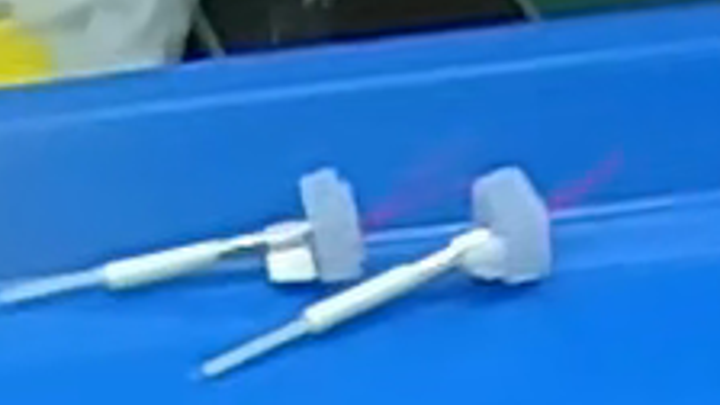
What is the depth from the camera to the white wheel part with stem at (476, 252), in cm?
39.3
